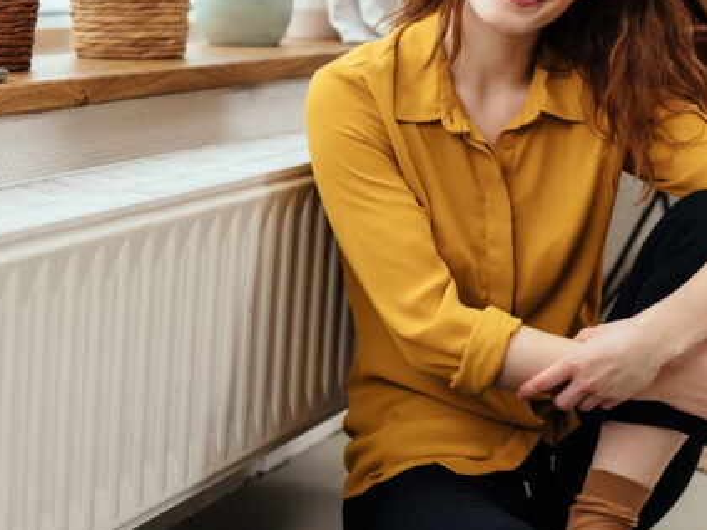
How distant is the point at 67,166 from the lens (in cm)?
166

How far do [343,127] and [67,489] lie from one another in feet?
1.53

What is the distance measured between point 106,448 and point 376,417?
0.34m

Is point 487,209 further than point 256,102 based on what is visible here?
No

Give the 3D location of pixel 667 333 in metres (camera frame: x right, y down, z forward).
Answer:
(0.32, 0.07, 1.49)

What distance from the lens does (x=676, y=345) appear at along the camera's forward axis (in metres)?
1.49

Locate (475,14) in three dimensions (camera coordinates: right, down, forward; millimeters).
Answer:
(134, -276, 1615)

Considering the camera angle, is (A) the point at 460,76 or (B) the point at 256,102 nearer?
(A) the point at 460,76

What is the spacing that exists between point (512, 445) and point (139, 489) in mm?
406

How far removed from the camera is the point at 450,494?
1513 millimetres

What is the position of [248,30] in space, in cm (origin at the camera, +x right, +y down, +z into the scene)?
(-15, -33, 210)

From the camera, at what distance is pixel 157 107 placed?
1821 mm

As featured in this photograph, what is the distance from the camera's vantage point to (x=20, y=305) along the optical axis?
127 centimetres

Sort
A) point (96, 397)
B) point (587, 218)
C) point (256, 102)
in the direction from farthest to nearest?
point (256, 102), point (587, 218), point (96, 397)

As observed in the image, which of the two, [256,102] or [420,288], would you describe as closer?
[420,288]

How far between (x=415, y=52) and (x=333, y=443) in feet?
2.65

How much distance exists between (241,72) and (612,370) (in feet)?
2.32

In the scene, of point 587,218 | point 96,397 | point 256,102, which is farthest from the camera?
point 256,102

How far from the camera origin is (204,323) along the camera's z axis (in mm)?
1532

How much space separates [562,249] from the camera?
1.62m

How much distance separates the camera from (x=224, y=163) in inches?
66.9

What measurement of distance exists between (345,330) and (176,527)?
0.35 metres

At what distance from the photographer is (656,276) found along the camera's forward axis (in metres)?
1.56
